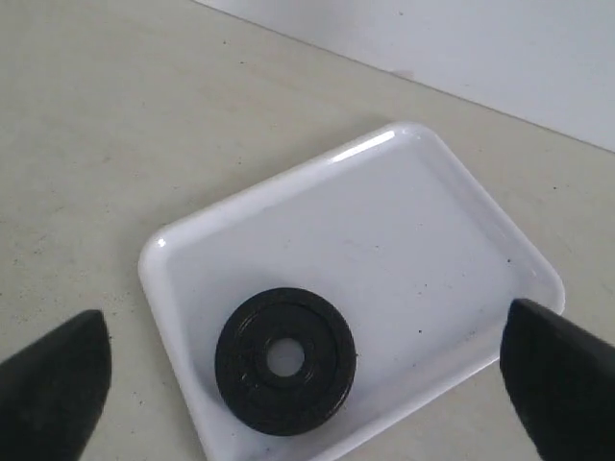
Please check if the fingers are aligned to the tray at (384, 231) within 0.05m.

nope

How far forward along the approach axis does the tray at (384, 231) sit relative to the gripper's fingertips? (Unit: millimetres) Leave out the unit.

250

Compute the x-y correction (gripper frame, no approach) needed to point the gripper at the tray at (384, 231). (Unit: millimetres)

right 67; down 78

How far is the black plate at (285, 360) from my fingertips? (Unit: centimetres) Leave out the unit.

21.8

